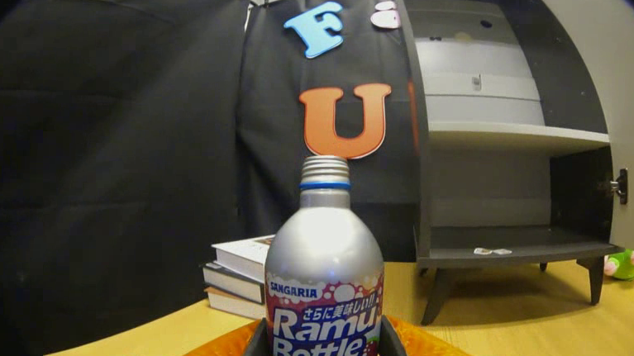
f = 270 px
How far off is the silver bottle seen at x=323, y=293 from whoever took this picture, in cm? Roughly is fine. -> ~9 cm.
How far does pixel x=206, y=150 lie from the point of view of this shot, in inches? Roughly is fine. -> ~31 in.
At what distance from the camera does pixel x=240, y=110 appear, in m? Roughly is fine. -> ~0.89 m.
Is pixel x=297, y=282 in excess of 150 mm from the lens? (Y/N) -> N.
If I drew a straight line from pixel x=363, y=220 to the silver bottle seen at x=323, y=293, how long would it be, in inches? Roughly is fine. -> ~26 in.
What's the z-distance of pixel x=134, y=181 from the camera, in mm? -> ~642 mm.
